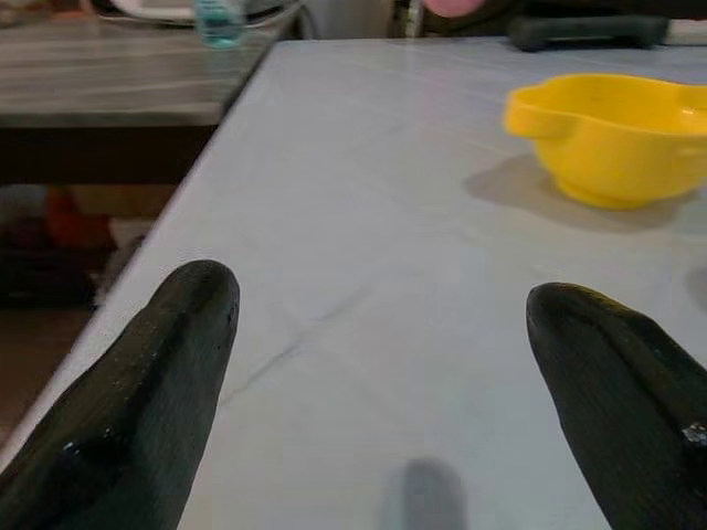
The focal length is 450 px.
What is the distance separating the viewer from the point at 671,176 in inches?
8.88

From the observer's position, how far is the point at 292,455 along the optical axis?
143 mm

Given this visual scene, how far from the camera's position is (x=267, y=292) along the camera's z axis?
0.21 m

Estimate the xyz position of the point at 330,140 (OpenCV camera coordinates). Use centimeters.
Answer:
(-2.3, -10.0, 36.1)

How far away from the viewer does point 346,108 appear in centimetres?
42.3

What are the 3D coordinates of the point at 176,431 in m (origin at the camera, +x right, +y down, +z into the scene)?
(-0.028, 0.025, 0.069)

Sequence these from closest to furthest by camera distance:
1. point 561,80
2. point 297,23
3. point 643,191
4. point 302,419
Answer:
1. point 302,419
2. point 643,191
3. point 561,80
4. point 297,23

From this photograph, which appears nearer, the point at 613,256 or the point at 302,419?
the point at 302,419

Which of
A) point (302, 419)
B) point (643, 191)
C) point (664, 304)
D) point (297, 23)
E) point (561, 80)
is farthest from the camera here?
point (297, 23)

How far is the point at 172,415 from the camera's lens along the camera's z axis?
6.7 cm

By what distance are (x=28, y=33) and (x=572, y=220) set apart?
3.107 feet

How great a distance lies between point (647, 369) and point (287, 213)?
225 mm

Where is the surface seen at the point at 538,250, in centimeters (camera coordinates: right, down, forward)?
(9.2, -0.8, 23.2)

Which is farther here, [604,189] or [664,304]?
[604,189]

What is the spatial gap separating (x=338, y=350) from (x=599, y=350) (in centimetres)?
11.6

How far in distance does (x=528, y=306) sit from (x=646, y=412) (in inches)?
1.59

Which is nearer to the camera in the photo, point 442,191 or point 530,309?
point 530,309

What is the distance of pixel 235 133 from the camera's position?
14.85 inches

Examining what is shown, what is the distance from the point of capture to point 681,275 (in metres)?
0.21

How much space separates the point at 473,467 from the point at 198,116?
0.40m

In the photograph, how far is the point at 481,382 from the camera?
0.546 ft

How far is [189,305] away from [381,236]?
6.86 inches

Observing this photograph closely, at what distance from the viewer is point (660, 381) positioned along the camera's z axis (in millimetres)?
64
